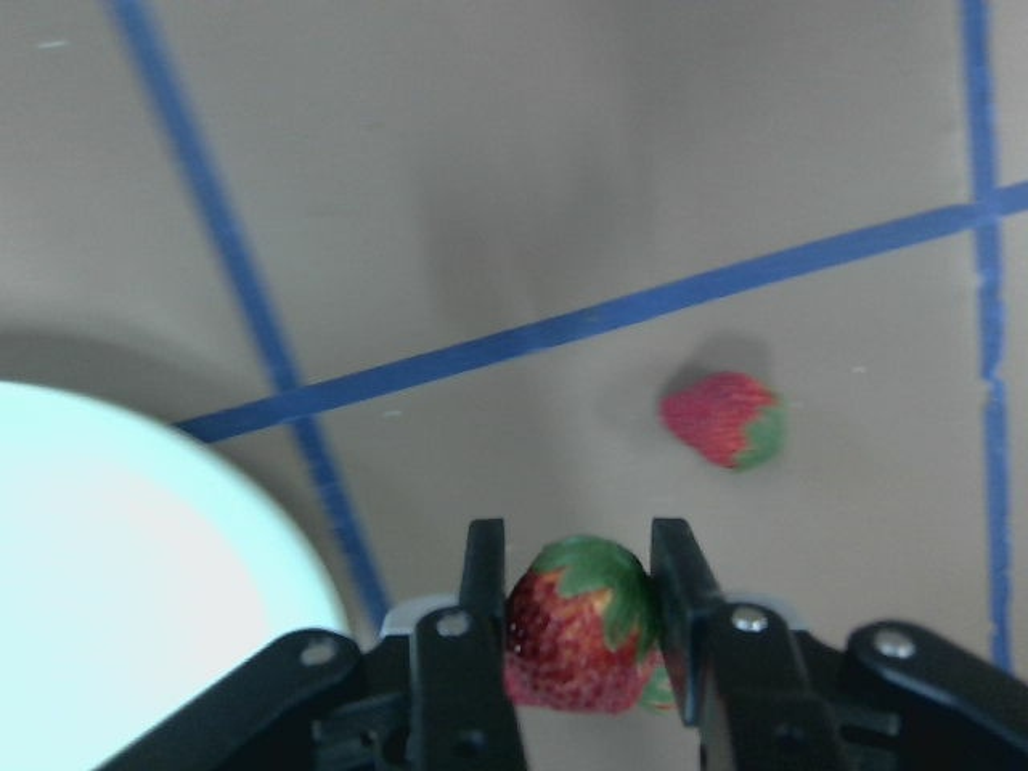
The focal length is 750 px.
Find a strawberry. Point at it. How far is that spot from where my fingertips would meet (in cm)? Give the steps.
Where the fingertips would meet: pixel (580, 565), depth ≈ 15.9 cm
Strawberry: pixel (577, 628), depth ≈ 13.3 cm
Ahead = object depth - fingertip depth = 13.3 - 15.9 = -2.6 cm
Right of the fingertips ≈ -0.2 cm
Down from the fingertips ≈ 0.5 cm
Total distance = √(ahead² + right² + down²) = √((-2.6)² + (-0.2)² + 0.5²) = 2.7 cm
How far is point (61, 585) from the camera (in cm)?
24.5
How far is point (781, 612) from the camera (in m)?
0.115
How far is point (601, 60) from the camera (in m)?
0.219
